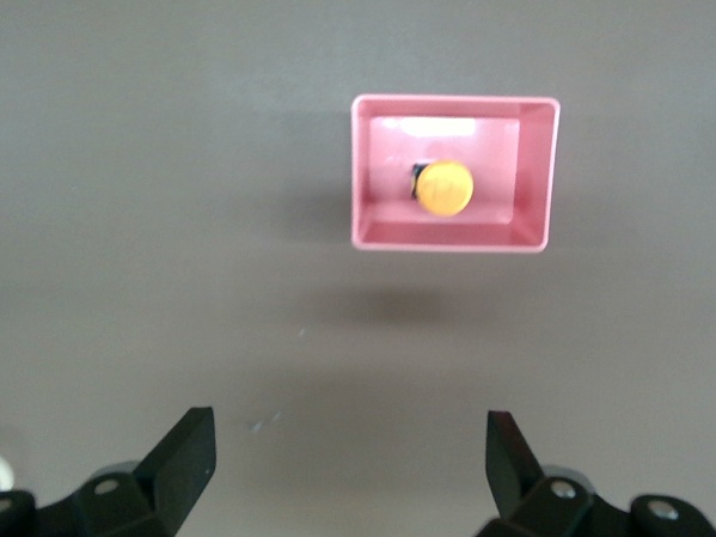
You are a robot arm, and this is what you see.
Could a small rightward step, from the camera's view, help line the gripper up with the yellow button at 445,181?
yes

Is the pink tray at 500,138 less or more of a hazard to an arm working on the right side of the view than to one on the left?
more

